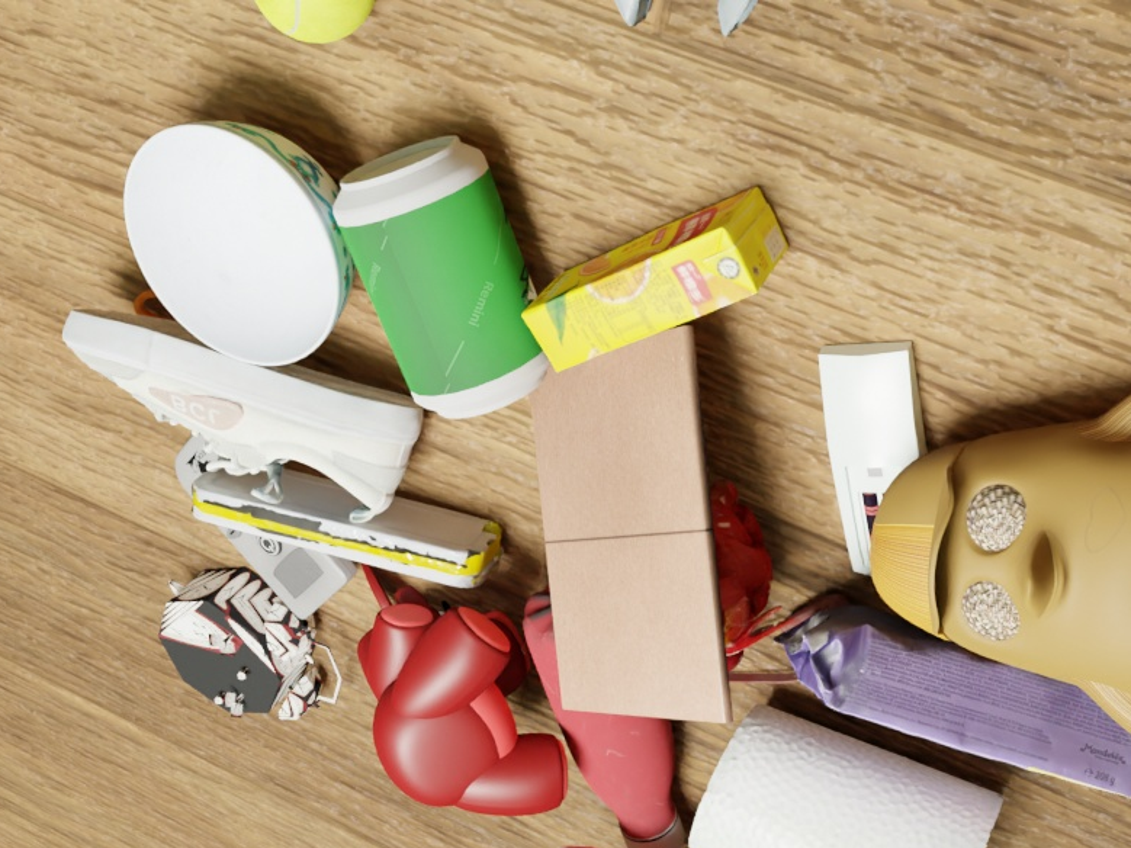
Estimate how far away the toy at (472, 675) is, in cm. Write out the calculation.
Edge pixels: (367, 567), (557, 807)
True span ≈ 20.8 cm
Apparent span = √((557 − 367)² + (807 − 567)²) = 306 px
Focal length ≈ 1330 px
Depth = focal length × true span ÷ apparent span = 1330 × 20.8 ÷ 306 = 90.4 cm
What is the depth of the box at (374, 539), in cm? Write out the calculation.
Edge pixels: (193, 481), (496, 561)
True span ≈ 20.8 cm
Apparent span = √((496 − 193)² + (561 − 481)²) = 313 px
Depth = focal length × true span ÷ apparent span = 1330 × 20.8 ÷ 313 = 88.4 cm
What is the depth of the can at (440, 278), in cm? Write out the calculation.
Edge pixels: (396, 150), (496, 410)
True span ≈ 15.6 cm
Apparent span = √((496 − 396)² + (410 − 150)²) = 279 px
Depth = focal length × true span ÷ apparent span = 1330 × 15.6 ÷ 279 = 74.4 cm
